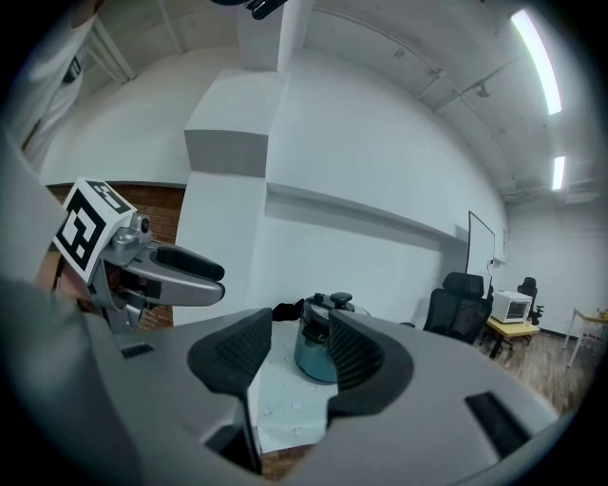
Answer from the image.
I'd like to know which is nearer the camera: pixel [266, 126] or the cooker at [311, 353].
the cooker at [311, 353]
